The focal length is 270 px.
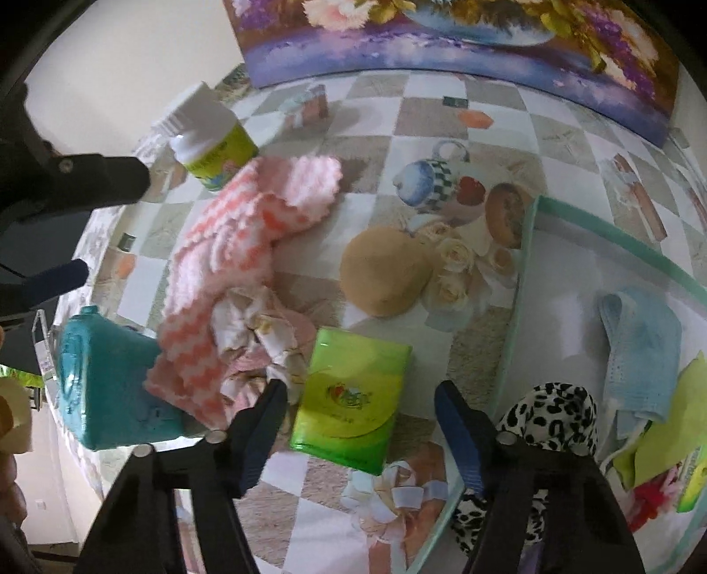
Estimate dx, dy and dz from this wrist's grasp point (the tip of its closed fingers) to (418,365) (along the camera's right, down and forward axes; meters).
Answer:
(0.031, -0.007, 0.009)

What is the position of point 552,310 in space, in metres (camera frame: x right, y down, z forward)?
(0.110, 0.000, 0.125)

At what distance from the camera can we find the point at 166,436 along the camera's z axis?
140 millimetres

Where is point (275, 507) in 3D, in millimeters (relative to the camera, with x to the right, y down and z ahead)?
(-51, 122, 131)

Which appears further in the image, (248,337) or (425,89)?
(425,89)

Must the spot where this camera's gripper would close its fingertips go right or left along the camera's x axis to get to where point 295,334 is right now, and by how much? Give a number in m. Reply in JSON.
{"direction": "left", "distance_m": 0.033}

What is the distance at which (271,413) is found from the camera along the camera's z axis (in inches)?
3.64

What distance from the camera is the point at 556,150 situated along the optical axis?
0.496 feet

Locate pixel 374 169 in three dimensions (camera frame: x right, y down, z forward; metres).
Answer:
(0.012, -0.105, 0.181)

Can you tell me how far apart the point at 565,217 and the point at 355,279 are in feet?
0.429

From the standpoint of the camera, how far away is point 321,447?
11.3 cm

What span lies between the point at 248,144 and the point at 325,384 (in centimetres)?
19.6

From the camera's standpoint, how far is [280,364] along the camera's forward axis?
0.131 meters

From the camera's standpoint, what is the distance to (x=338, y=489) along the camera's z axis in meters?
0.128

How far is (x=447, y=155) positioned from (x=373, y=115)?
0.087m

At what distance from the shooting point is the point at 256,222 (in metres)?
0.145

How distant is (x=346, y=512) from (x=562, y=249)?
0.668 ft

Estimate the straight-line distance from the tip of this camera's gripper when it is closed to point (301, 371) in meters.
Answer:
0.031

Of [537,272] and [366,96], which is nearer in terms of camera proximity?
[537,272]

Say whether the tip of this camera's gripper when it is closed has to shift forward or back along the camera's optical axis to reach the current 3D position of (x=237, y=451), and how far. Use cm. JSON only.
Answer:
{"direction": "back", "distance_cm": 6.1}

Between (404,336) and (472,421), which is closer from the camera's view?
(472,421)

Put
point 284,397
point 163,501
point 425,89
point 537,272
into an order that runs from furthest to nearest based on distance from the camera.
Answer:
point 425,89 → point 537,272 → point 284,397 → point 163,501

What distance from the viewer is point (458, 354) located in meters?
0.136

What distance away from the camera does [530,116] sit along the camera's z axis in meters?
0.166

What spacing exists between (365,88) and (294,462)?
341 millimetres

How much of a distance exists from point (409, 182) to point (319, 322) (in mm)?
113

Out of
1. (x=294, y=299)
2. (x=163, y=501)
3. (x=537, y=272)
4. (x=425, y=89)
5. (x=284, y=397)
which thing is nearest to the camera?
(x=163, y=501)
